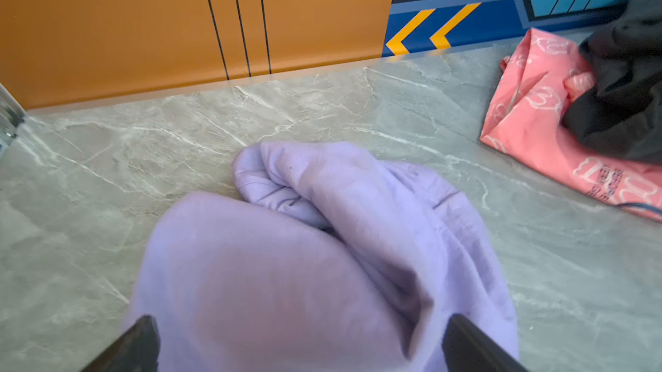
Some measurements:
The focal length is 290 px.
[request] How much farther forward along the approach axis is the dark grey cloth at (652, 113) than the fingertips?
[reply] ~197 mm.
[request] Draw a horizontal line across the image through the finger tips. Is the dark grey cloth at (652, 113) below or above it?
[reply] Above.
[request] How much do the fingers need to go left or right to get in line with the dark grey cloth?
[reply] 326 mm right.
